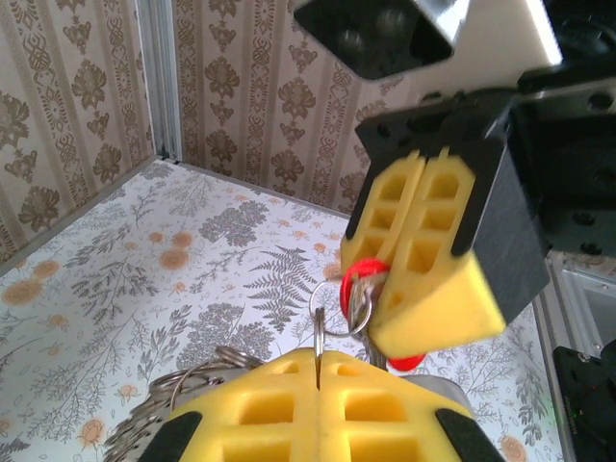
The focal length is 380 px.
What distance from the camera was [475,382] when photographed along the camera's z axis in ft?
1.523

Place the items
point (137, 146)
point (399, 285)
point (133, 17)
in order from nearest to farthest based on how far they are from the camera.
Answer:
point (399, 285)
point (133, 17)
point (137, 146)

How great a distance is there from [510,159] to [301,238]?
1.685 feet

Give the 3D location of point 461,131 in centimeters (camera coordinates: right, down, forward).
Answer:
(4.8, -3.2, 12.0)

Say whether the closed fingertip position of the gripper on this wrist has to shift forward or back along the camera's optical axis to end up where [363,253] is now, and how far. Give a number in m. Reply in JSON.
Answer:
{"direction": "forward", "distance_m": 0.037}

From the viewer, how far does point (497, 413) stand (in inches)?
17.25

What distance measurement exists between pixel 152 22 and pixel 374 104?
0.392m

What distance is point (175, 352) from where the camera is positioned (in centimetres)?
43.2

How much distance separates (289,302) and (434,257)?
0.415 m

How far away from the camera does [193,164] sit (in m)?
0.804

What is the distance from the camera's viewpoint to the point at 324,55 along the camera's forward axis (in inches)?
23.13

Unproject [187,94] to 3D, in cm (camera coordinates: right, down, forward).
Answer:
(-23.5, -25.9, 70.5)

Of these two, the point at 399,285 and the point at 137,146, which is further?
the point at 137,146

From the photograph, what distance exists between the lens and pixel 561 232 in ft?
0.448

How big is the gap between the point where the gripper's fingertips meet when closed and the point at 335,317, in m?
0.420

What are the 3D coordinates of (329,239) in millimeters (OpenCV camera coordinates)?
(30, 13, 624)

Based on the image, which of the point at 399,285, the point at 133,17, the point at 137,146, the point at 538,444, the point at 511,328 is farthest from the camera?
the point at 137,146

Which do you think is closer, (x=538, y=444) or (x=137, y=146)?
(x=538, y=444)

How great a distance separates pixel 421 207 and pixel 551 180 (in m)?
0.051

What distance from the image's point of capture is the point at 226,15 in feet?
1.955

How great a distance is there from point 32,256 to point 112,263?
10.3 centimetres

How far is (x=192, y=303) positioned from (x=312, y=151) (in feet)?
1.170

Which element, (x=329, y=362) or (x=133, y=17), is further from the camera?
(x=133, y=17)

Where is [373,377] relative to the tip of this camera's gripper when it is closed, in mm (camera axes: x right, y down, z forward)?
(11, -5, -18)

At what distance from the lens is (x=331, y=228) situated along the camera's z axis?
2.116ft

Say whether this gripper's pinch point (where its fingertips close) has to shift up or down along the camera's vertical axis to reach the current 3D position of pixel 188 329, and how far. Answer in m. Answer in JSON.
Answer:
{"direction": "down", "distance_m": 0.086}

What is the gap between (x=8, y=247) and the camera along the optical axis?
20.11 inches
